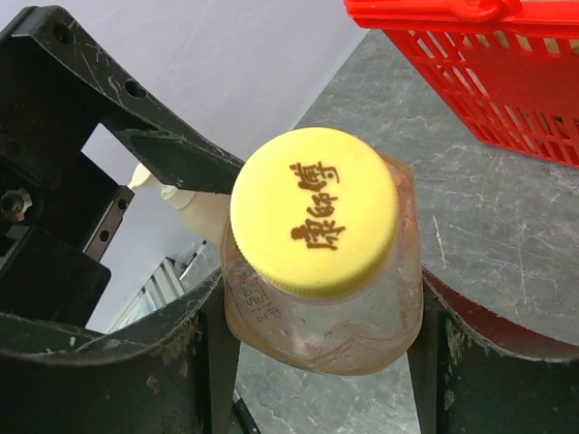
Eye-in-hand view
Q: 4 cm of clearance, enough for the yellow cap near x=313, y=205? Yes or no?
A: Yes
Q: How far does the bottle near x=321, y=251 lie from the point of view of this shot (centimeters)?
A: Looking through the camera, the bottle near x=321, y=251 is about 6.6 cm away.
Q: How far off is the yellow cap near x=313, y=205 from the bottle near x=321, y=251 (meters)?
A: The actual distance between the bottle near x=321, y=251 and the yellow cap near x=313, y=205 is close to 0.008 m.
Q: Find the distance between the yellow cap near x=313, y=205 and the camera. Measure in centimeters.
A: Measured from the camera, the yellow cap near x=313, y=205 is 6.8 cm away.
